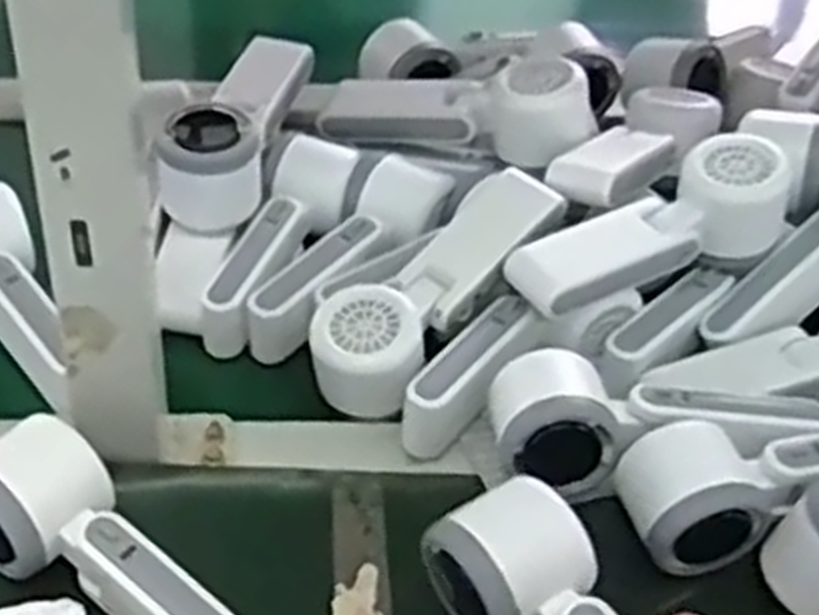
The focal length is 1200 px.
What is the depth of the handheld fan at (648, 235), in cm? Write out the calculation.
Edges: (536, 310), (789, 161)
Real size ≈ 15.9 cm
Size in pixels = sqrt((789 - 536)^2 + (310 - 161)^2) = 294 px
Distance from the camera = focal length * real size / size in pixels = 1200 * 15.9 / 294 = 64.9 cm
